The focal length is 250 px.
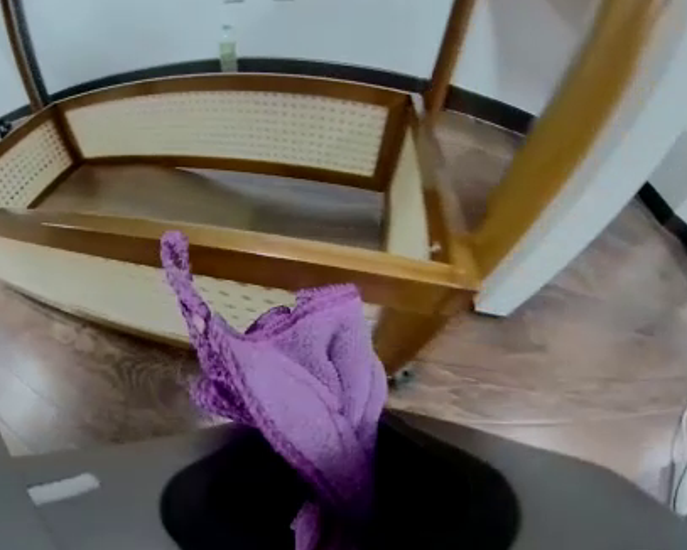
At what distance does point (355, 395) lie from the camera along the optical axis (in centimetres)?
8.5

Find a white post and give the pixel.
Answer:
(605,166)

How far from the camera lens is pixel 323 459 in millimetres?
72

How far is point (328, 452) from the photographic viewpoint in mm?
74

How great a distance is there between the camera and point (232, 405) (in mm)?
74

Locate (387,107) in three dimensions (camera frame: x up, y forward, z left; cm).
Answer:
(18.4, 25.0, -4.7)

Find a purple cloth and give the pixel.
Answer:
(291, 385)

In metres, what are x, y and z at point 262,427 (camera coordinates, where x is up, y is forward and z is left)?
(-0.047, 0.069, 0.025)

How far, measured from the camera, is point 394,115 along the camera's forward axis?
25.5cm

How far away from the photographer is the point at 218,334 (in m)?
0.075

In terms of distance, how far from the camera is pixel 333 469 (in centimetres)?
7.2

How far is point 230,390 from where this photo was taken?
7.4 cm
